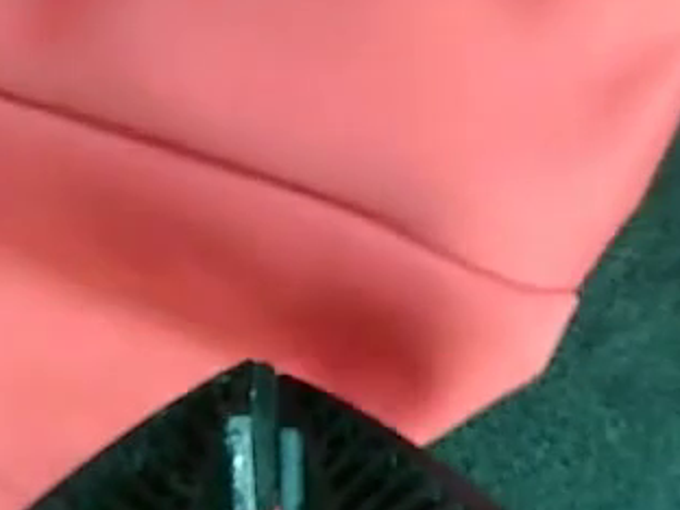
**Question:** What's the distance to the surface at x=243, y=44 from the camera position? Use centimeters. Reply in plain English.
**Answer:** Looking through the camera, the surface at x=243, y=44 is about 13.2 cm away.

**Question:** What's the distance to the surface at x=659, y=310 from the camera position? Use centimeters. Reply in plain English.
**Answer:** Looking through the camera, the surface at x=659, y=310 is about 14.2 cm away.

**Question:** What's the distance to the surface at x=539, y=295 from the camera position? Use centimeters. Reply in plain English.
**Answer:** Looking through the camera, the surface at x=539, y=295 is about 14.0 cm away.

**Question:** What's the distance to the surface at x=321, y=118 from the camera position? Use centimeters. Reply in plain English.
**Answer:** Looking through the camera, the surface at x=321, y=118 is about 13.3 cm away.

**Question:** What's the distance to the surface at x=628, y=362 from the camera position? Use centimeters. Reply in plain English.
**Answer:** Looking through the camera, the surface at x=628, y=362 is about 14.4 cm away.

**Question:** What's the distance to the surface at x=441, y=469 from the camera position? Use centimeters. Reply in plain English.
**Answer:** Looking through the camera, the surface at x=441, y=469 is about 11.0 cm away.

